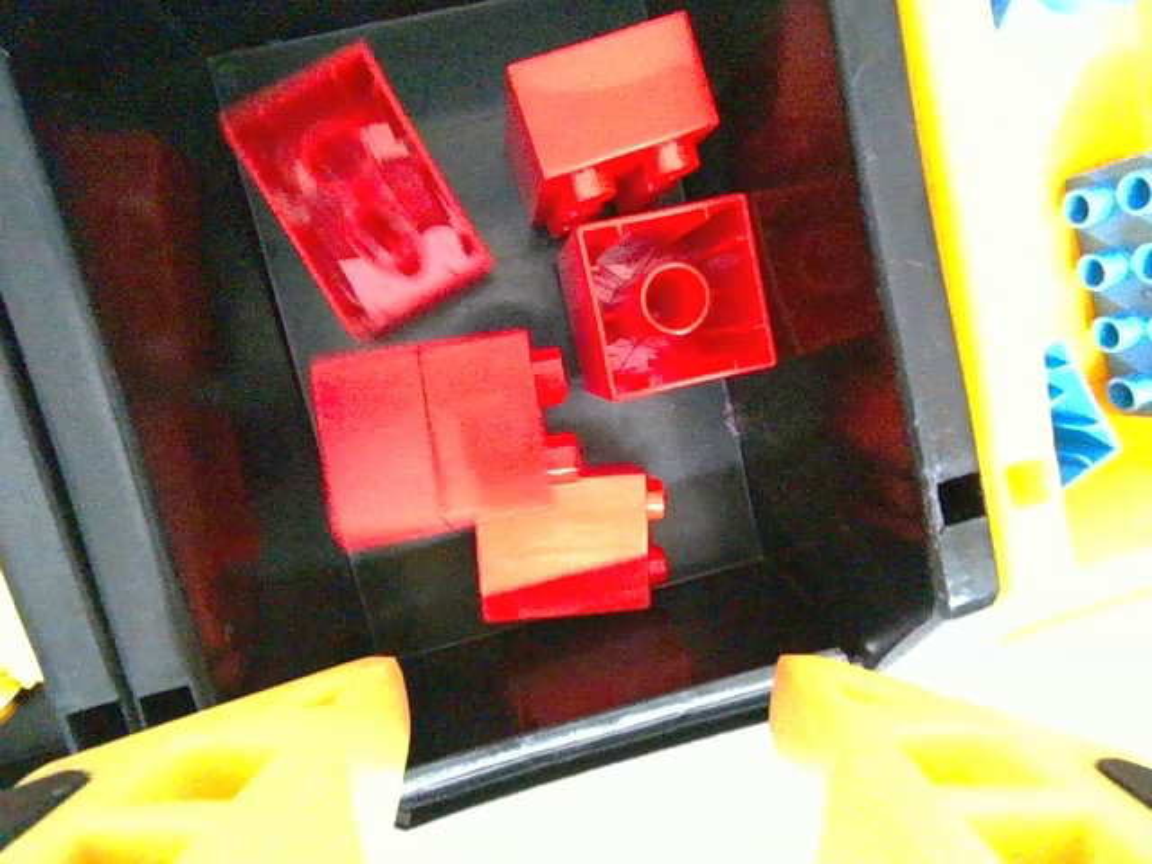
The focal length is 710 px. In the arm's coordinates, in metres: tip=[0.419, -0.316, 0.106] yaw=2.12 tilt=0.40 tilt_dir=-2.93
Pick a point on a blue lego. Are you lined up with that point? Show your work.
Blue lego: pixel (1086, 440)
Where the gripper would land: (547, 570)
Gap right in the picture ≈ 0.126 m
Gap up in the picture ≈ 0.026 m
Picture right, in the arm's axes = (cos(yaw), sin(yaw)) = (cos(2.12), sin(2.12)) = (-0.522, 0.853)
Picture up, in the arm's axes = (-sin(yaw), cos(yaw)) = (-0.853, -0.522)
Move = gap right × picture right + gap up × picture up = 0.126 × (-0.522, 0.853) + 0.026 × (-0.853, -0.522) = (-0.088, 0.094) m
New position = tip + move = (0.419, -0.316) + (-0.088, 0.094) = (0.331, -0.222) m
Length of the move = √((-0.088)² + 0.094²) = 0.129 m
Lined up (within 0.02 m)? 0.129 ≥ 0.02, so no
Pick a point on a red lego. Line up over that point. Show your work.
Red lego: pixel (333, 153)
Where the gripper would land: (547, 570)
Gap right in the picture ≈ -0.041 m
Gap up in the picture ≈ 0.087 m
Picture right, in the arm's axes = (cos(yaw), sin(yaw)) = (cos(2.12), sin(2.12)) = (-0.522, 0.853)
Picture up, in the arm's axes = (-sin(yaw), cos(yaw)) = (-0.853, -0.522)
Move = gap right × picture right + gap up × picture up = -0.041 × (-0.522, 0.853) + 0.087 × (-0.853, -0.522) = (-0.053, -0.080) m
New position = tip + move = (0.419, -0.316) + (-0.053, -0.080) = (0.366, -0.396) m
Length of the move = √((-0.053)² + (-0.080)²) = 0.096 m
Lined up already (within 0.02 m)? 0.096 ≥ 0.02, so no
